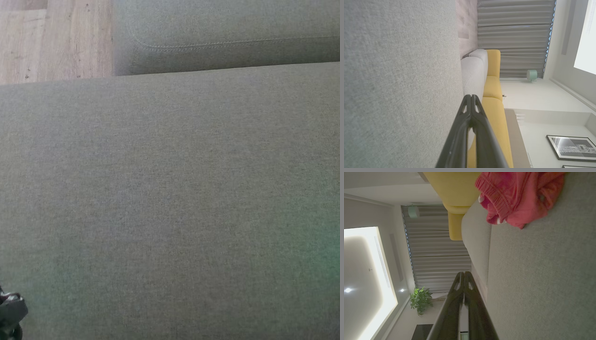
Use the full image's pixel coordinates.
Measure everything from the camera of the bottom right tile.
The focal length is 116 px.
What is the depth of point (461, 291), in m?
0.078
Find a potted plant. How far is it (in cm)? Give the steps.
Position in the image: (420, 299)
Opposite edges: (410, 302), (431, 299)
Size in pixels = √((431 − 410)² + (302 − 299)²) = 21 px
Actual size ≈ 63.1 cm
Distance from the camera = focal length × actual size / size in pixels = 116 × 63.1 / 21 = 348.6 cm
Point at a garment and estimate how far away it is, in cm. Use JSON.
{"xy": [517, 197], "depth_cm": 13.6}
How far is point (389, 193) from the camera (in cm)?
196.6
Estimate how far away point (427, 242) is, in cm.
367.8
